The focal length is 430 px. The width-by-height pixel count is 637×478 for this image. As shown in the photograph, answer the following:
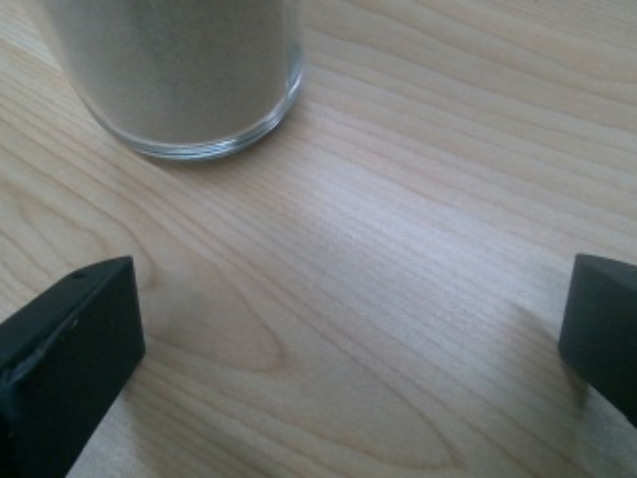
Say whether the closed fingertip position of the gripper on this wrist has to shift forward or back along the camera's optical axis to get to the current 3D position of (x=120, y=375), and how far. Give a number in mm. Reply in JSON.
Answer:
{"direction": "back", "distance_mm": 32}

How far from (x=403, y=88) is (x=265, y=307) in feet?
0.31

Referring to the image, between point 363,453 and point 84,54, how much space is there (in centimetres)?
12.0

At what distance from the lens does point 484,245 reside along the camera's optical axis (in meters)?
0.13

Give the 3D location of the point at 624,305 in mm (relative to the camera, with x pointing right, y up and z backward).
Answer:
(53, -12, -76)

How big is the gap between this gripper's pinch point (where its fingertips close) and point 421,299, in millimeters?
28

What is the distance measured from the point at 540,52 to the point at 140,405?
183 millimetres

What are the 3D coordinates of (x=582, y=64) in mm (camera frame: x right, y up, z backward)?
(100, 66, -165)

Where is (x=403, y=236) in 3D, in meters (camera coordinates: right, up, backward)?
(0.026, 0.001, -0.132)

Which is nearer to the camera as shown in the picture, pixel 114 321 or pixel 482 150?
pixel 114 321

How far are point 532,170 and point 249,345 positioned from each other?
10.6cm

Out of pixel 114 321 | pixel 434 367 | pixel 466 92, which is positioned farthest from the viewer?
pixel 466 92

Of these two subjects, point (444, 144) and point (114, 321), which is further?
point (444, 144)

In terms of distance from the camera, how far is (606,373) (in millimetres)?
81

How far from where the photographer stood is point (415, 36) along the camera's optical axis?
17.0 cm

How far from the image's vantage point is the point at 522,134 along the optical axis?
0.490ft

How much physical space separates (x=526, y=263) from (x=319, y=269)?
0.06 m

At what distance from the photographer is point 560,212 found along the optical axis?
13.6 centimetres

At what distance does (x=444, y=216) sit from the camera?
0.14 metres

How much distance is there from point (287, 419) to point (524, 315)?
2.78 inches

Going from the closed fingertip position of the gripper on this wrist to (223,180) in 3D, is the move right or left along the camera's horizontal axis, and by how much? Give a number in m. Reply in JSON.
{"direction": "left", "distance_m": 0.037}

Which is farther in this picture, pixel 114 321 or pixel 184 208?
pixel 184 208

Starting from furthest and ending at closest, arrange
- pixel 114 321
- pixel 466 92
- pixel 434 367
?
pixel 466 92
pixel 434 367
pixel 114 321

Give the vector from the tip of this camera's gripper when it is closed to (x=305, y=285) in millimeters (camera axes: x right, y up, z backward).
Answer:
(-10, -7, -12)

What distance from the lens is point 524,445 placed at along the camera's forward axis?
0.11 meters

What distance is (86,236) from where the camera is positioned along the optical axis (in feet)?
0.43

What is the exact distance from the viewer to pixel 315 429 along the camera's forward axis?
4.27 inches
